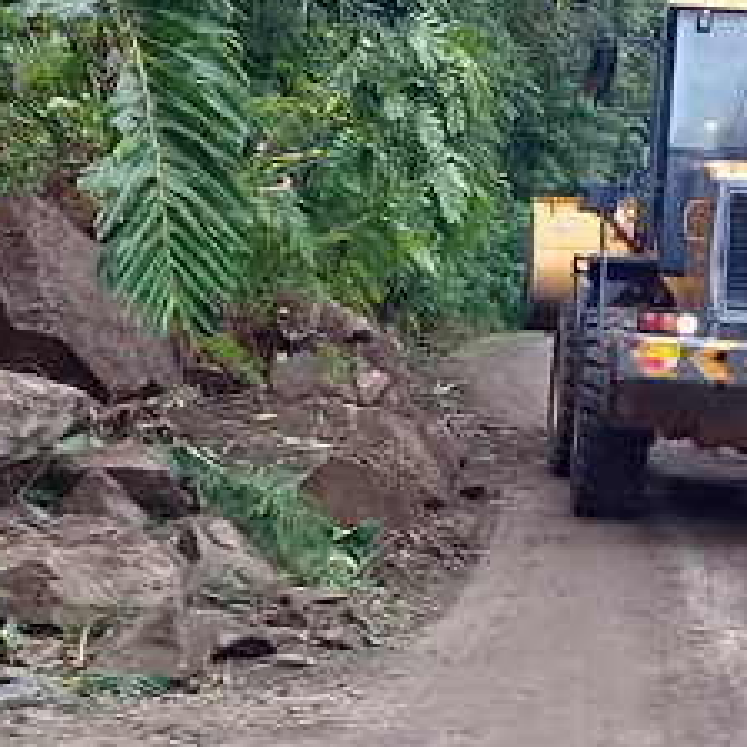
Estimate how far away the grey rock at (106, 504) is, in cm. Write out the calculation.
Opposite edges: (63, 500), (150, 521)
Actual size ≈ 40.0 cm
Size in pixels = sqrt((150 - 63)^2 + (521 - 500)^2) = 89 px
Focal length ≈ 1990 px
Distance = focal length * actual size / size in pixels = 1990 * 40.0 / 89 = 894.4 cm
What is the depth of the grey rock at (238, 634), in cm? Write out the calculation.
Opposite edges: (204, 635), (283, 636)
Actual size ≈ 32.9 cm
Size in pixels = sqrt((283 - 204)^2 + (636 - 635)^2) = 79 px
Distance = focal length * actual size / size in pixels = 1990 * 32.9 / 79 = 828.7 cm
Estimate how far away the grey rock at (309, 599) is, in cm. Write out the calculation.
Opposite edges: (279, 597), (349, 597)
Actual size ≈ 32.2 cm
Size in pixels = 349 - 279 = 70 px
Distance = focal length * actual size / size in pixels = 1990 * 32.2 / 70 = 915.4 cm
